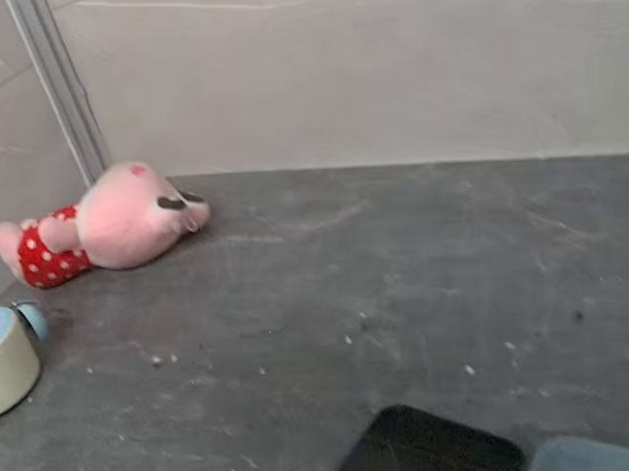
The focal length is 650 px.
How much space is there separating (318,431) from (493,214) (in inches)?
8.60

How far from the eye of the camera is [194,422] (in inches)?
17.35

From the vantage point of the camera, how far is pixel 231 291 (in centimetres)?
55.4

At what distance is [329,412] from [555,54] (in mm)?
319

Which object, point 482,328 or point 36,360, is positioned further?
point 36,360

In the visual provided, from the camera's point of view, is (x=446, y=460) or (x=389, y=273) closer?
(x=446, y=460)

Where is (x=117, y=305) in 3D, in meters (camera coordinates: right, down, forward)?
(-0.171, 0.062, 0.579)

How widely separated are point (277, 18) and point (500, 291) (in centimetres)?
31.5

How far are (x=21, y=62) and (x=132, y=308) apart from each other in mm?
396

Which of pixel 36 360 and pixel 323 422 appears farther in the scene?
pixel 36 360

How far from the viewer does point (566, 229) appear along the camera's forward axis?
1.711ft

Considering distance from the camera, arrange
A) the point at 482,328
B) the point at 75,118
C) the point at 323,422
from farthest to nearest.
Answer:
the point at 75,118, the point at 482,328, the point at 323,422

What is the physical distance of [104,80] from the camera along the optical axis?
80.2 centimetres

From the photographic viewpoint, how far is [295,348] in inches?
18.85

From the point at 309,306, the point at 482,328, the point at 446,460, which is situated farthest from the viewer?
the point at 309,306

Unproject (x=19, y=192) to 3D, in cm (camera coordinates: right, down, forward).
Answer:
(-36.3, -4.5, 77.2)

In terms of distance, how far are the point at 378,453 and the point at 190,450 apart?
0.362ft

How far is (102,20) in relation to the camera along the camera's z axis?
75.1 centimetres

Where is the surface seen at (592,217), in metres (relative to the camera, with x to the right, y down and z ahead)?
(0.162, -0.016, 0.525)

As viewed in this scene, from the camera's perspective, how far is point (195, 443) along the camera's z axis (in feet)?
1.396

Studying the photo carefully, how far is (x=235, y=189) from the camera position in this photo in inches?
27.93

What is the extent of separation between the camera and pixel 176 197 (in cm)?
60.2

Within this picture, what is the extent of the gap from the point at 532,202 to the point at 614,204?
0.150 ft
